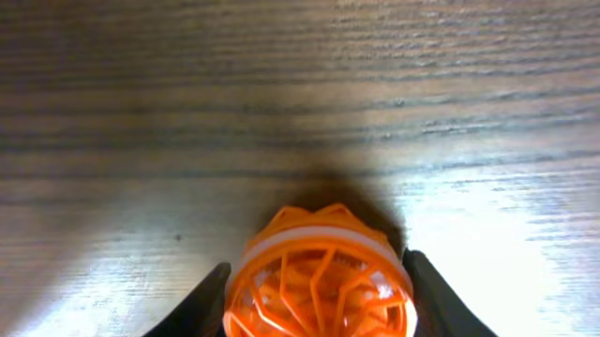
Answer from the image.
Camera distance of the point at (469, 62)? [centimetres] 8.5 centimetres
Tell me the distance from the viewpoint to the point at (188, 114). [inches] 3.7 inches
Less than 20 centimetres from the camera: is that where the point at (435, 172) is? Yes
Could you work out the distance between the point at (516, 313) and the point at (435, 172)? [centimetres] 6.3 centimetres
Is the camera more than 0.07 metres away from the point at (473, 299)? Yes
